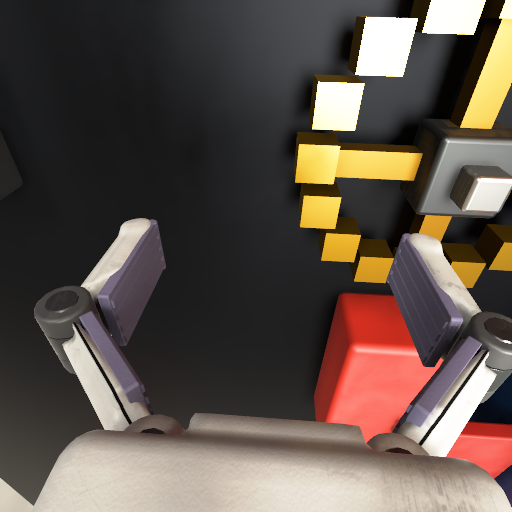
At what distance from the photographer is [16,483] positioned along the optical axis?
82.4cm

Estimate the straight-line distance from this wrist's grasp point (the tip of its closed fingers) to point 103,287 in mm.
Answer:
68

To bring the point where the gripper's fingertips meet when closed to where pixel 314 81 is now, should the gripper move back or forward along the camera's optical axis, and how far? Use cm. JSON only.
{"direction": "forward", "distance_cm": 8.1}

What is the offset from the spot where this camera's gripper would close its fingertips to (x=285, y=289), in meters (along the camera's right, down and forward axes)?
(0.025, 0.041, 0.232)

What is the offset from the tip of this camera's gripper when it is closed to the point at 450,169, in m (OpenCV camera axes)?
(0.117, -0.053, 0.073)

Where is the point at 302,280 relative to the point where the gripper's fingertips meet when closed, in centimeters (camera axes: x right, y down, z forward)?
(4.3, 3.0, 22.3)

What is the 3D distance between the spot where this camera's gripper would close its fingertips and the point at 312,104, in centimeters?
13.5

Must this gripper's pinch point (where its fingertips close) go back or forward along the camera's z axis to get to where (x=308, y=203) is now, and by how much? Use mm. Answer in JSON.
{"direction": "forward", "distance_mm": 112}

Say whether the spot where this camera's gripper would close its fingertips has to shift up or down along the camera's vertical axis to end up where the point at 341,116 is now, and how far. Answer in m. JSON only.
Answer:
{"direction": "up", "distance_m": 0.087}

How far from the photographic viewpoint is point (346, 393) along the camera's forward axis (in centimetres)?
34.5

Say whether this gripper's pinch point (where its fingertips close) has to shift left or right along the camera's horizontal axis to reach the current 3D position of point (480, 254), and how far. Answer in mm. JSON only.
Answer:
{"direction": "right", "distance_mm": 190}

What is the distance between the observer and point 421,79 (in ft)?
0.774

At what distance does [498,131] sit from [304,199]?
0.426 feet

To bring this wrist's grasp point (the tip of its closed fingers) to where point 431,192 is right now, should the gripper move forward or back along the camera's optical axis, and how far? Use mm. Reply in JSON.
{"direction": "forward", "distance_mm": 83}

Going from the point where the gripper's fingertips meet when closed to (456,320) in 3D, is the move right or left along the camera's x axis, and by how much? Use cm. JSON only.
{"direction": "right", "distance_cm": 4.8}

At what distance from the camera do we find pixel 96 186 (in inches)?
11.96

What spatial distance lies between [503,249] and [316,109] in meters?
0.192

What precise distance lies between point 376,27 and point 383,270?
17.9 cm

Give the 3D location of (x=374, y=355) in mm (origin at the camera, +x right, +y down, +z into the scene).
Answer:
(111, 93, 304)

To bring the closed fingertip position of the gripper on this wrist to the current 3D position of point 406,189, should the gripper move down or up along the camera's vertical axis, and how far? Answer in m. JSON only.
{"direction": "up", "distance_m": 0.048}
